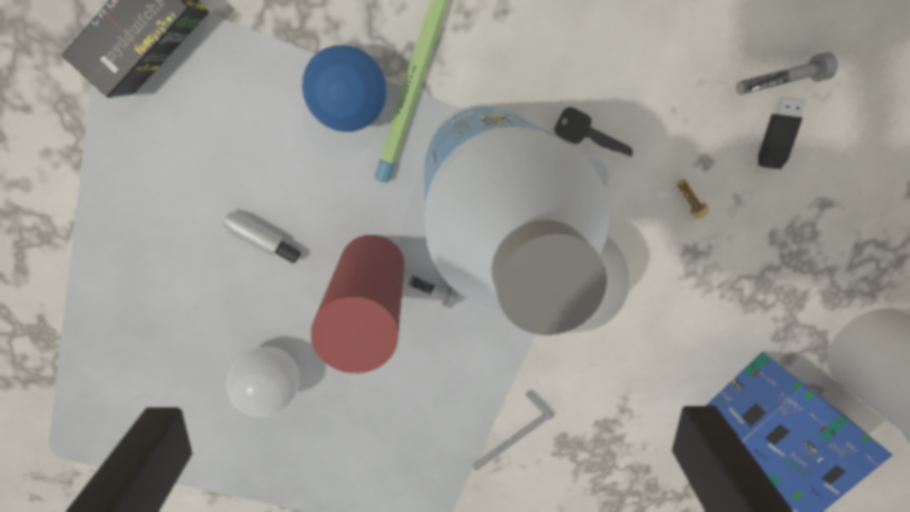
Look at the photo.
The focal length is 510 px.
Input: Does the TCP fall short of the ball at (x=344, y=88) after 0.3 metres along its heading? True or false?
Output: False
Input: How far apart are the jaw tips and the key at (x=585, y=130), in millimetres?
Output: 227 millimetres
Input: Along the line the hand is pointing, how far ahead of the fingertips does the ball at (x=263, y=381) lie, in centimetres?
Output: 16.1 centimetres
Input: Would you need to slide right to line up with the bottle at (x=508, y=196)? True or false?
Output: True
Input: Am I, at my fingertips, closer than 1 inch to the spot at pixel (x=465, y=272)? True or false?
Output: False
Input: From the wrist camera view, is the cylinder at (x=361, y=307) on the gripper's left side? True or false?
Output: True
